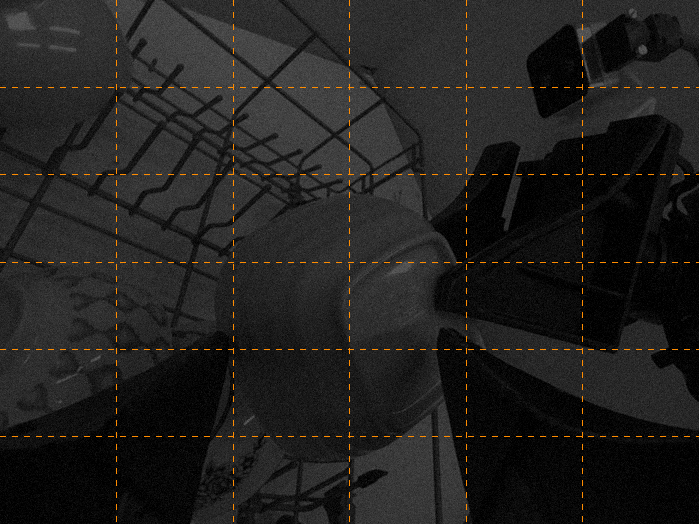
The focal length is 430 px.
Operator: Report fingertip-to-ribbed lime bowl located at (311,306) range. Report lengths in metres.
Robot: The Euclidean distance from the gripper fingertips to the ribbed lime bowl located at (311,306) is 0.022 m.
